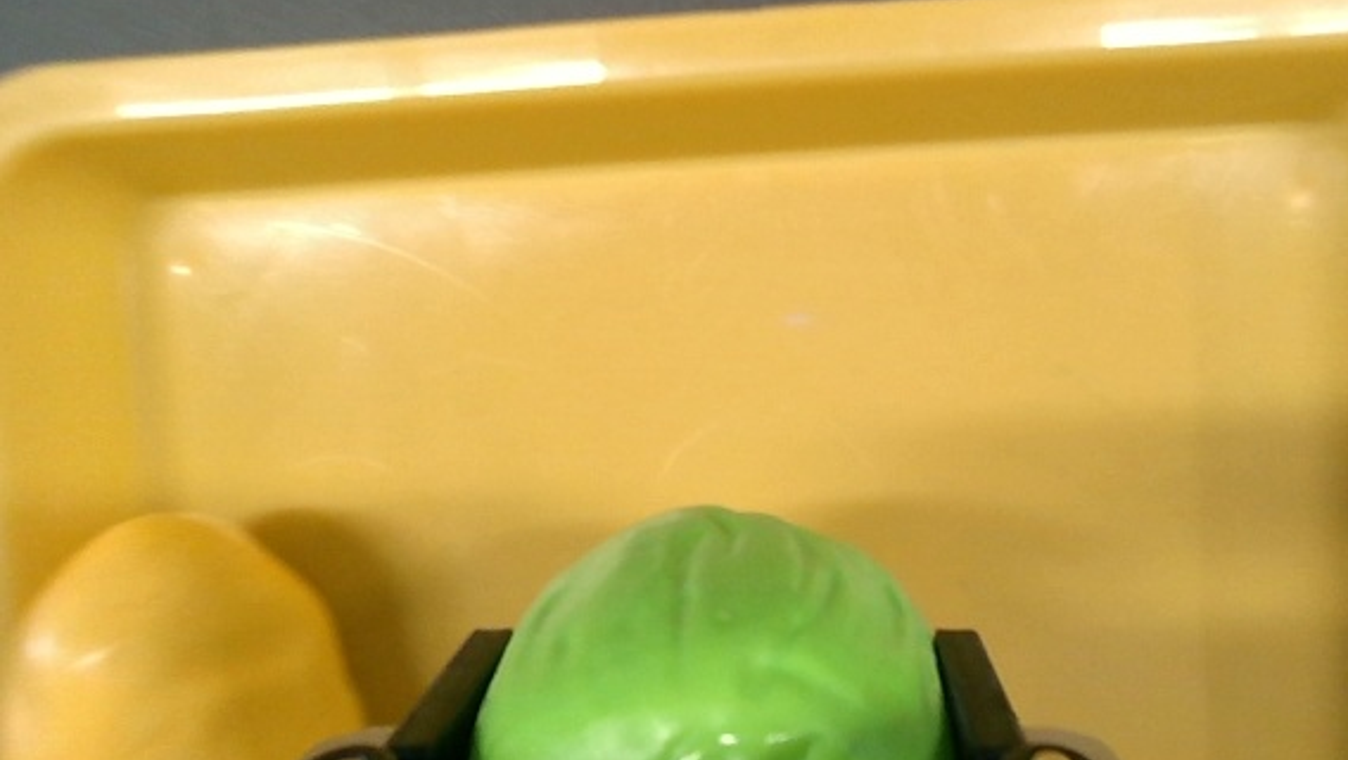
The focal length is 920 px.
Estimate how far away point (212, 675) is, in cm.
17.0
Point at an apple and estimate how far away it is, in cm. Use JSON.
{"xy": [701, 708], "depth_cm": 10.8}
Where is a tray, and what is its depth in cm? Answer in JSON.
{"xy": [784, 67], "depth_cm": 17.7}
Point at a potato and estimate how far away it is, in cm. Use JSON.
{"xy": [157, 673], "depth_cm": 16.6}
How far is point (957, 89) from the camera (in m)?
0.184
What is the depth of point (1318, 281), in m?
0.202
